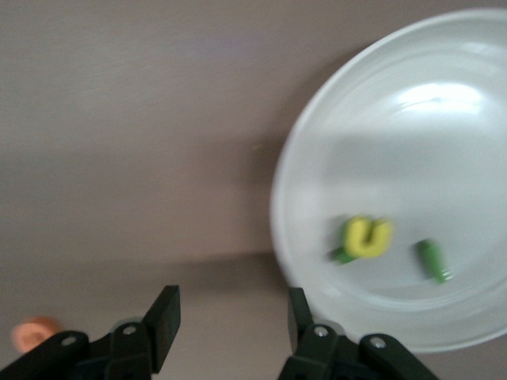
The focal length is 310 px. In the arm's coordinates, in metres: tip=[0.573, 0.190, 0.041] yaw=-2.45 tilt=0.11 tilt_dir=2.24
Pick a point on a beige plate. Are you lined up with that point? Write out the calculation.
Beige plate: pixel (444, 119)
Spot straight below the gripper: (239, 263)
Offset right in the image ≈ 0.125 m
Offset up in the image ≈ 0.095 m
Image right, in the arm's axes = (cos(yaw), sin(yaw)) = (cos(-2.45), sin(-2.45)) = (-0.770, -0.638)
Image up, in the arm's axes = (-sin(yaw), cos(yaw)) = (0.638, -0.770)
Move = offset right × image right + offset up × image up = 0.125 × (-0.770, -0.638) + 0.095 × (0.638, -0.770) = (-0.036, -0.153) m
New position = tip + move = (0.573, 0.190) + (-0.036, -0.153) = (0.537, 0.037) m
Distance to move = √((-0.036)² + (-0.153)²) = 0.157 m
Lined up (within 0.02 m)? 0.157 ≥ 0.02, so no
